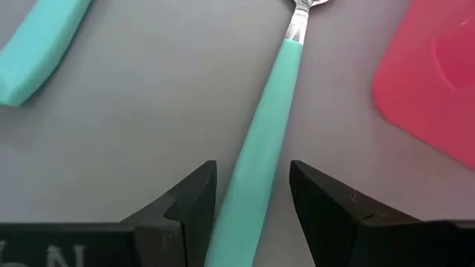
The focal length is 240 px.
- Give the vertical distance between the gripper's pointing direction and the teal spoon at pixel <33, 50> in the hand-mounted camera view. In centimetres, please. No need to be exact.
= 5 up
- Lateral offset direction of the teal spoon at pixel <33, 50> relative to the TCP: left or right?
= left
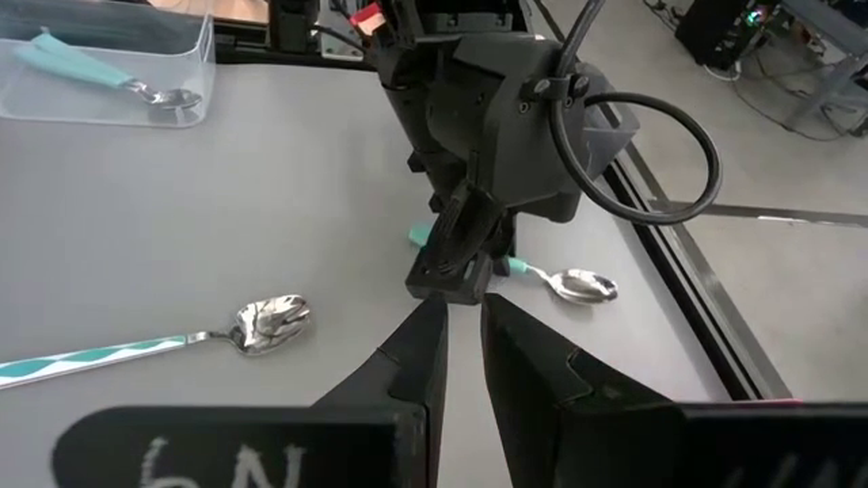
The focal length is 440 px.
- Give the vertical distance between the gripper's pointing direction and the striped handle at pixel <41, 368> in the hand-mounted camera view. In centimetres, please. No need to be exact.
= 11 down
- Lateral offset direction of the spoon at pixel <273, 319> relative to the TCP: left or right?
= left
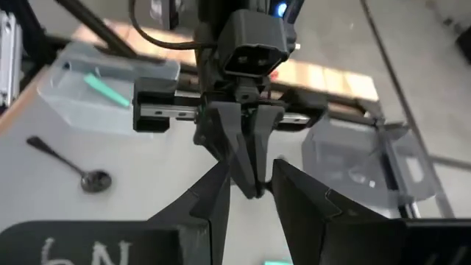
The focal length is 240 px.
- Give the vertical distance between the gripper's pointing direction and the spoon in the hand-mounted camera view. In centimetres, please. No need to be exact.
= 15 down
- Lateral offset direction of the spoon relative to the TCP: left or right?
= left
